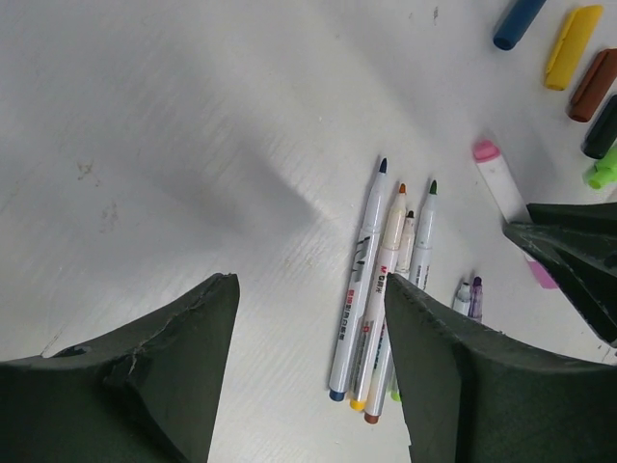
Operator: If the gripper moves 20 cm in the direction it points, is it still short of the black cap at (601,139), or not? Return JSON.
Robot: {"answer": false}
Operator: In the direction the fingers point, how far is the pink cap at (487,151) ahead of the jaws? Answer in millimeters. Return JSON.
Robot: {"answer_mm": 83}
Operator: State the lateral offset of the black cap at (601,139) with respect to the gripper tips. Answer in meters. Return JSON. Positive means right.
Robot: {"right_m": 0.176}
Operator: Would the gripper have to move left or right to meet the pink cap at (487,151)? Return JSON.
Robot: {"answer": "right"}
